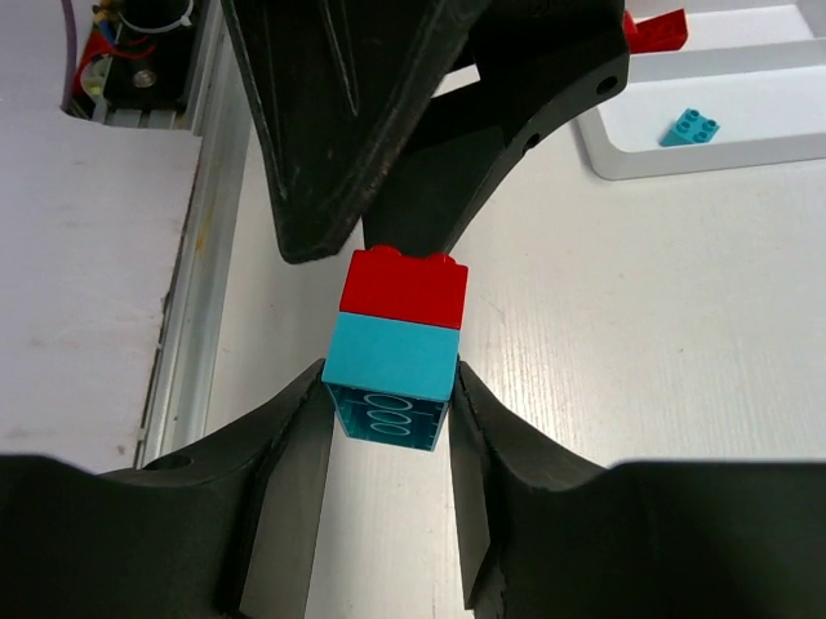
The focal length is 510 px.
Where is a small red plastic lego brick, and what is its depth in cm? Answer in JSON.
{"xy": [396, 286], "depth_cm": 13.1}
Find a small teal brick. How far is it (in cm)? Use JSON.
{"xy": [692, 129], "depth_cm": 42.0}
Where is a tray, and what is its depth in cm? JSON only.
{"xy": [750, 67], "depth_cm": 46.4}
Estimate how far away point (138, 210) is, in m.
0.402
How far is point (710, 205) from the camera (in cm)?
41.9
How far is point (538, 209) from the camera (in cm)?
41.3
